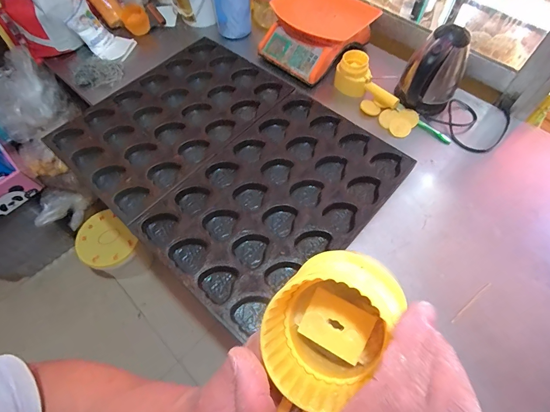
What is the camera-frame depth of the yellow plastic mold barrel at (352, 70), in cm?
91.0
